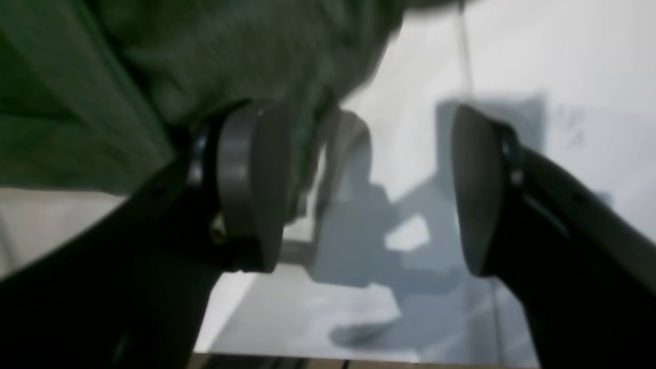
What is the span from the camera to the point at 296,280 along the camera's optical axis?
0.210 metres

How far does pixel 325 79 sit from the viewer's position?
162 millimetres

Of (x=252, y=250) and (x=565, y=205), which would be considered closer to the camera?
(x=565, y=205)

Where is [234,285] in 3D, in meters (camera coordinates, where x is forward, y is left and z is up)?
(0.224, 0.050, -0.055)

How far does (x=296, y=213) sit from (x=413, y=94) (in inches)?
3.16

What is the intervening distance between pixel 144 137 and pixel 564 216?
18.7 cm

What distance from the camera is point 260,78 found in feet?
0.567

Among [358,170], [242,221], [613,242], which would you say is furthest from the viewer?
[358,170]

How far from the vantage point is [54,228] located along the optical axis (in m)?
0.250

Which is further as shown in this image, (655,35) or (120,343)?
(655,35)

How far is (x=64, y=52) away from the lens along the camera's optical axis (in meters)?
0.192

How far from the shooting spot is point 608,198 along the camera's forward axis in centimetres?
14.8

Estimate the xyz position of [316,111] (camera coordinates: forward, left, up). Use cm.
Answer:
(16.9, 0.5, 3.1)

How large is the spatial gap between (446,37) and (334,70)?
0.046 m

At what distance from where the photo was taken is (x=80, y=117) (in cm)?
20.9

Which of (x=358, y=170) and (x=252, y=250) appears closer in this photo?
(x=252, y=250)

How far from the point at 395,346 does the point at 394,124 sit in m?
0.118

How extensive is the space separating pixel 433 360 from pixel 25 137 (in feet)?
0.817

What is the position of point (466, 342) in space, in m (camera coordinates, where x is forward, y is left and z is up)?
(0.193, -0.069, -0.078)

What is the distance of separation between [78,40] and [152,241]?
0.160 metres

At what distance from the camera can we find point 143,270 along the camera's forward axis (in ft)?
0.229

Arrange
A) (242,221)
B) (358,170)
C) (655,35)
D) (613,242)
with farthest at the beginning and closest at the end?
(358,170)
(655,35)
(242,221)
(613,242)

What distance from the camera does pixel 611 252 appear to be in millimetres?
57
